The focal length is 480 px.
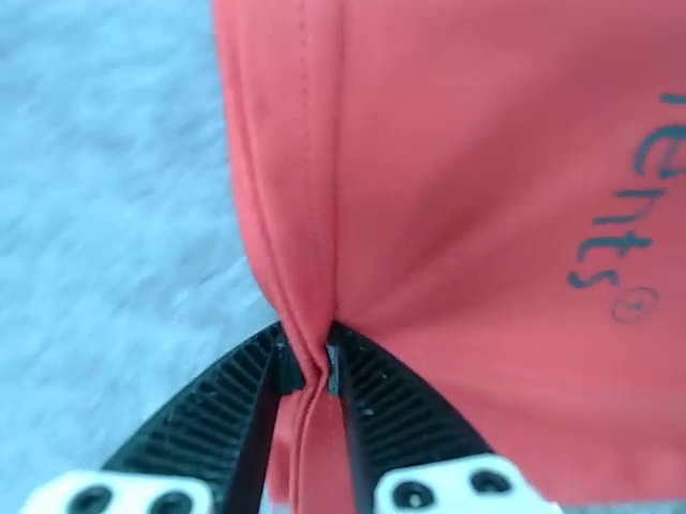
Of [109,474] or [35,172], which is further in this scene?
[35,172]

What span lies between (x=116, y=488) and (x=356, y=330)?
0.07 m

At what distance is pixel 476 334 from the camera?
0.427ft

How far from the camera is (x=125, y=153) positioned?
10.4cm

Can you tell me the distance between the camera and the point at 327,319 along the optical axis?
12.2cm

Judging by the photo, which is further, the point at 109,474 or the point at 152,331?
the point at 152,331

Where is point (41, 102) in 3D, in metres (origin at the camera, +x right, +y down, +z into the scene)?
(-0.061, -0.031, 0.098)

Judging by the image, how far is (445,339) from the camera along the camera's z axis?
0.428 ft

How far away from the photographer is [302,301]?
0.387 feet

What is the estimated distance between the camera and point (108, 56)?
0.09 metres

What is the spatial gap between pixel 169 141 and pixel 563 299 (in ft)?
0.34

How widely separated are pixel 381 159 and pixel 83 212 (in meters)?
0.07

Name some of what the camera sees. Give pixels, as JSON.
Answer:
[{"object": "red shirt", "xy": [462, 162]}]

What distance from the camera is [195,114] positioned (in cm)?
10.0

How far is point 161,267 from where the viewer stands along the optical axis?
118 mm

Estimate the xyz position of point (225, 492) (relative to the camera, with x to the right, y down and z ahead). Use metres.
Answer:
(-0.018, 0.036, 0.075)

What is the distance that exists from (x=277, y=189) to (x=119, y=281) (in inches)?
1.88

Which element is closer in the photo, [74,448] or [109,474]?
[109,474]
